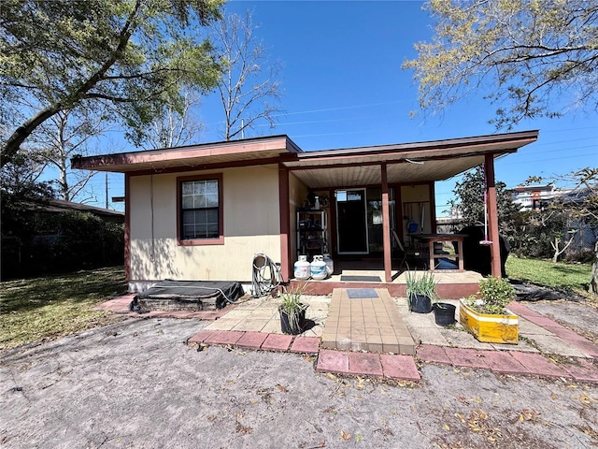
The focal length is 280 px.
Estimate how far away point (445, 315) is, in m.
3.393
